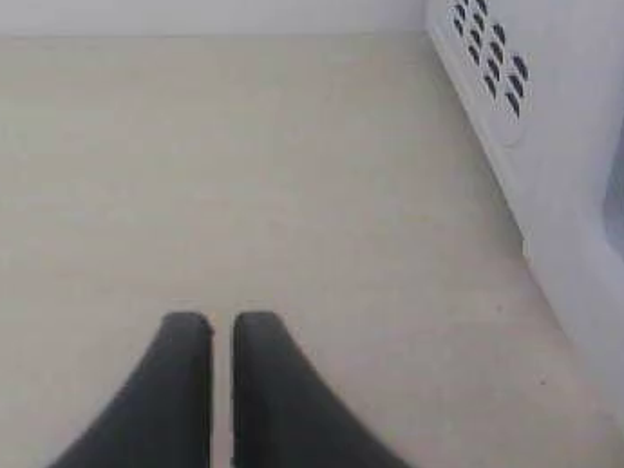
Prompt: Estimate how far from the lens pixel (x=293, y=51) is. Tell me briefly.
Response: From where the picture was taken, pixel (x=293, y=51) is about 64.6 cm away.

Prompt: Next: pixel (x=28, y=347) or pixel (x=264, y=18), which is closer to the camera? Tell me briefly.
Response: Checking pixel (x=28, y=347) against pixel (x=264, y=18), the one with less depth is pixel (x=28, y=347).

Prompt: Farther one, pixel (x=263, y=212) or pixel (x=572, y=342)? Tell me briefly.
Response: Between pixel (x=263, y=212) and pixel (x=572, y=342), the more distant from the lens is pixel (x=263, y=212).

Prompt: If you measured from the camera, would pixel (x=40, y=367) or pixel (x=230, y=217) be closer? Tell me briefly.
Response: Between pixel (x=40, y=367) and pixel (x=230, y=217), the one more in the foreground is pixel (x=40, y=367).

